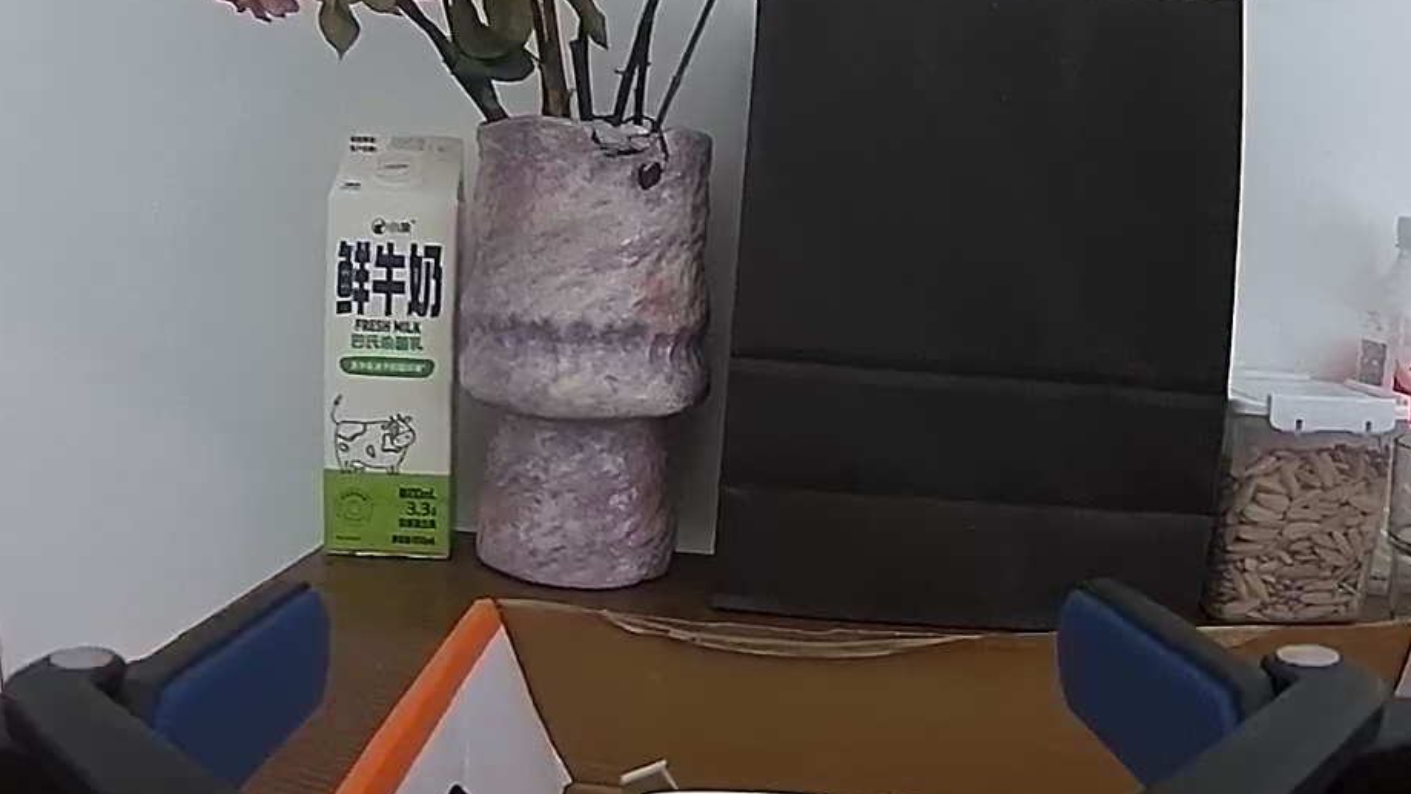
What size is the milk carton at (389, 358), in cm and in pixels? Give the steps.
Physical span ~ 23.3 cm
Endpoints: (383, 554), (397, 138)
Span in the image = sqrt((397 - 383)**2 + (554 - 138)**2) = 416 px
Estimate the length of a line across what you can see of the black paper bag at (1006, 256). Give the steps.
Physical span ~ 24.9 cm
Endpoints: (740, 235), (1233, 274)
Span in the image = sqrt((1233 - 740)**2 + (274 - 235)**2) = 495 px
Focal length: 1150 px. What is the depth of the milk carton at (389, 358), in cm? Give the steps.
Depth = focal length * physical span / span in the image = 1150 * 23.3 / 416 = 64.4 cm
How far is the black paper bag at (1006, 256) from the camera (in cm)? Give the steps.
Depth = focal length * physical span / span in the image = 1150 * 24.9 / 495 = 57.8 cm
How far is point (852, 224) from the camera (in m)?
0.564
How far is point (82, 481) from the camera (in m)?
0.746
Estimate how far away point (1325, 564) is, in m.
0.540
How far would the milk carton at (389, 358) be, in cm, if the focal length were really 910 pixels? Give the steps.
Depth = focal length * physical span / span in the image = 910 * 23.3 / 416 = 51.0 cm
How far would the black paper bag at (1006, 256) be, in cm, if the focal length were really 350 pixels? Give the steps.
Depth = focal length * physical span / span in the image = 350 * 24.9 / 495 = 17.6 cm
